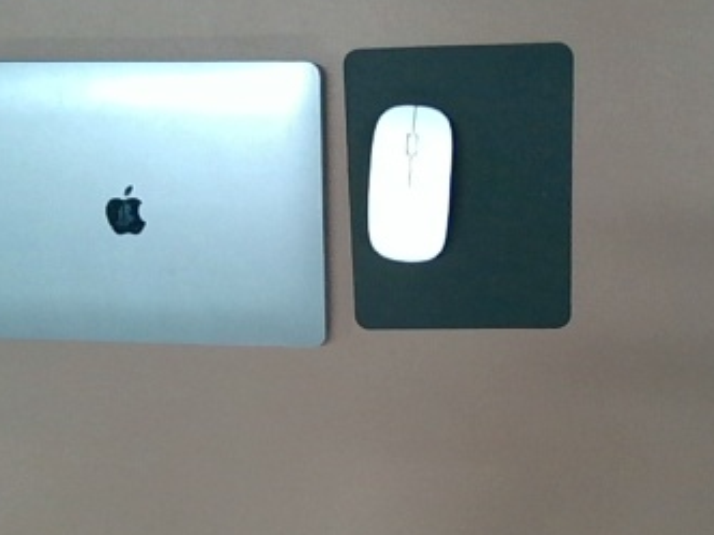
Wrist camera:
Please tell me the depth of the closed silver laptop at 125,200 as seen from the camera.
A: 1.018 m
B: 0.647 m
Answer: B
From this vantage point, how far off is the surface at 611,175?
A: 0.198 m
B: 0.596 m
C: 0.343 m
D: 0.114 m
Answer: B
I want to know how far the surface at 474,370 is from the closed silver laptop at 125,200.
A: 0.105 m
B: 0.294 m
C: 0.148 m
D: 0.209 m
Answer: B
